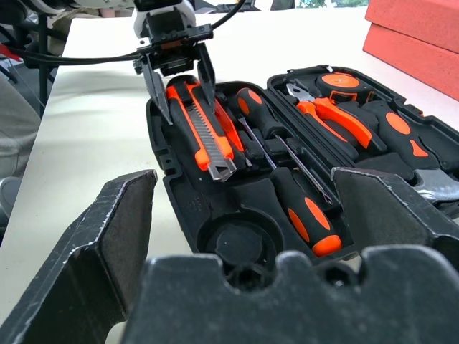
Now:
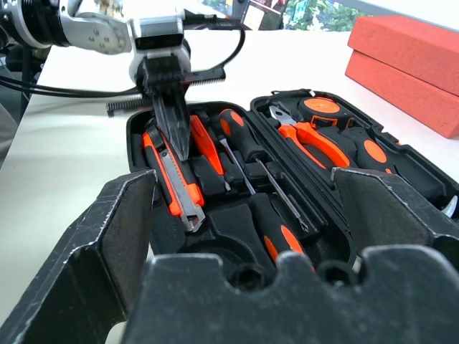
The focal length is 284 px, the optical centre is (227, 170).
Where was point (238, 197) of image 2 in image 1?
[259, 173]
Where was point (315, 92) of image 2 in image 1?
[332, 68]
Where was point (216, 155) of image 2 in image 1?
[236, 133]
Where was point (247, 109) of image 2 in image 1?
[264, 87]
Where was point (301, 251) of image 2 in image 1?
[326, 223]
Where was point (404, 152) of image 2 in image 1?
[429, 123]
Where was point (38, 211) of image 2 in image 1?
[68, 191]
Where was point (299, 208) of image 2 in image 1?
[321, 182]
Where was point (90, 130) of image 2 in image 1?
[111, 114]
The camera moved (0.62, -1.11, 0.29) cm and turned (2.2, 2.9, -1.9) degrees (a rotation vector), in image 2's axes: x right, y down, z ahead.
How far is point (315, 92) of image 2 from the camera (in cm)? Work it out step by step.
In image 1: (332, 68)
Lens distortion: small
Without the rotation = (332, 68) rotated by (-2.2, -2.9, 1.9) degrees = (318, 85)
Disparity in y = 85 - 92 = -7 px, too small to triangulate
Depth ≈ 39.3 cm
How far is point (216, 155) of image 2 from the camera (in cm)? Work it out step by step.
In image 1: (236, 133)
Lens distortion: small
Without the rotation = (236, 133) rotated by (-2.2, -2.9, 1.9) degrees = (223, 144)
Disparity in y = 144 - 155 = -11 px
Pixels from centre = 144 - 170 = -26 px
Depth = (focal length * move down - pixels from centre * move ahead) / disparity = (284 * (-1.11) - (-26) * 0.29) / (-11) = (-315.24 - (-7.54)) / (-11) = -307.7 / (-11) = 28.0 cm
